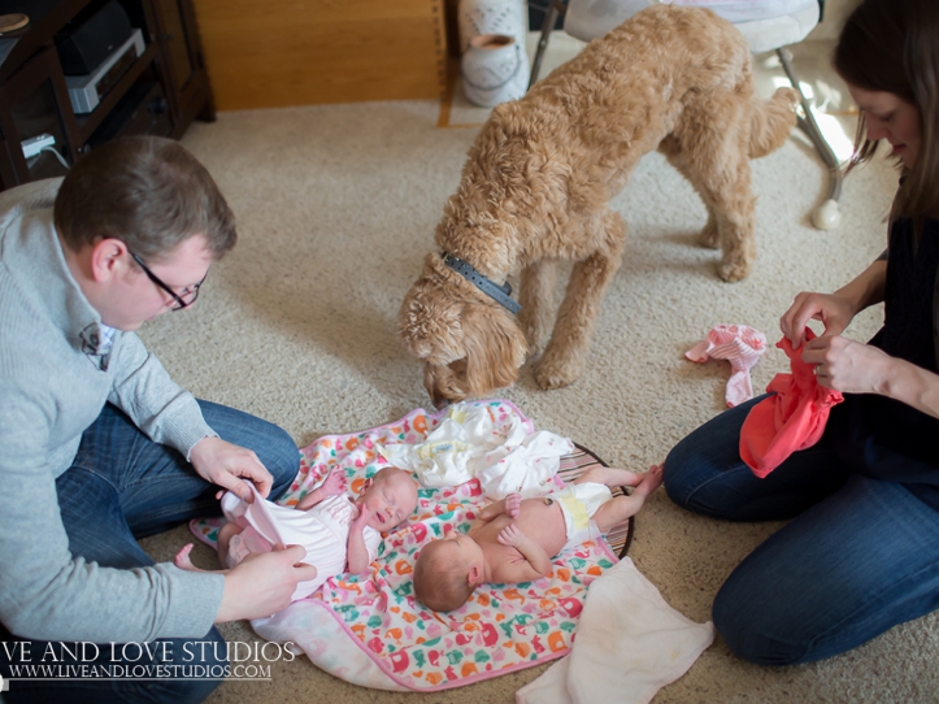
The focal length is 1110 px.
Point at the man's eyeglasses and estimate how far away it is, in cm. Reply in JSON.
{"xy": [177, 296], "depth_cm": 158.8}
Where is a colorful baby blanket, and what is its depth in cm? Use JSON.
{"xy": [386, 603], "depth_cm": 193.7}
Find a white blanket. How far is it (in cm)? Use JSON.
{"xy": [618, 648], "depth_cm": 186.2}
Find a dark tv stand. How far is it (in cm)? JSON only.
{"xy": [37, 85], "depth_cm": 256.5}
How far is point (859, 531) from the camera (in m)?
1.76
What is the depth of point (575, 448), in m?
2.24
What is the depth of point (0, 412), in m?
1.52
